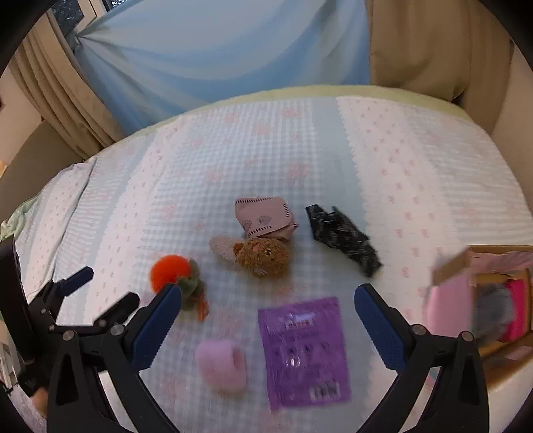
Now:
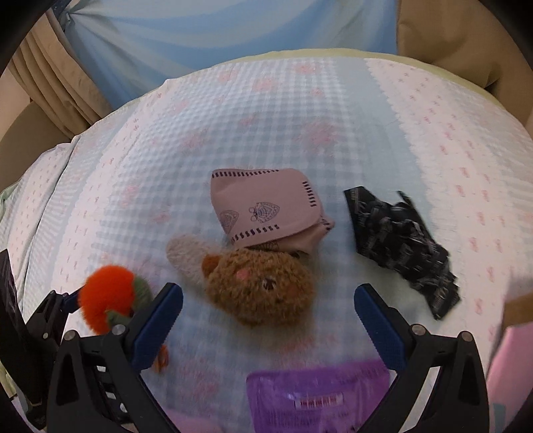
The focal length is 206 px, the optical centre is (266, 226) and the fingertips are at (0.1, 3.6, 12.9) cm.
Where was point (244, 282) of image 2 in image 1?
[256, 252]
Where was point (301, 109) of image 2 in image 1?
[286, 151]
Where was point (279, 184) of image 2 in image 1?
[271, 205]
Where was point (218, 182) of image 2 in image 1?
[239, 205]
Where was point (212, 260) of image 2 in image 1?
[239, 245]
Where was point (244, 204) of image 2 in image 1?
[254, 216]
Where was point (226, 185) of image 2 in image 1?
[243, 207]
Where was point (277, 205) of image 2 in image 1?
[270, 216]
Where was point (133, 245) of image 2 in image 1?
[179, 245]
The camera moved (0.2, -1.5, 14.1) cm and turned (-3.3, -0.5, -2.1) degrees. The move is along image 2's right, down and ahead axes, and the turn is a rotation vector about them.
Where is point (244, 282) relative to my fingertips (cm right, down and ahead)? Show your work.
Match in image 1: (256, 252)
Lens distortion: small
Without the rotation = (256, 252) rotated by (3.3, 0.5, 2.1) degrees = (257, 240)
Shift in y = 240 - 282 = -42 px
Pixels from centre = 240 - 226 = 14 px
Depth = (focal length * move down - pixels from centre * move ahead) / shift = (206 * (-1.5) - 14 * 14.1) / (-42) = (-309 - 197.4) / (-42) = -506.4 / (-42) = 12.1 cm
Right of the camera = (x - centre x) * depth / focal length = (244 - 266) * 12.1 / 206 = -1.3 cm
Down from the camera = (y - centre y) * depth / focal length = (282 - 226) * 12.1 / 206 = 3.3 cm
From the fingertips = (right, down, depth) - fingertips = (-1.3, 3.3, 12.1) - (0.1, 3.6, 12.9) = (-1.4, -0.3, -0.8) cm
Between the fingers? yes
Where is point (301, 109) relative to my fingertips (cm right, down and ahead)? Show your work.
Match in image 1: (286, 151)
Lens distortion: too large to triangulate
Depth by eye ≈ 23.4 cm
Right of the camera ≈ 4.6 cm
Down from the camera ≈ -15.3 cm
From the fingertips = (right, down, depth) - fingertips = (4.6, -15.3, 23.4) - (0.1, 3.6, 12.9) = (4.5, -18.9, 10.5) cm
Between the fingers? no
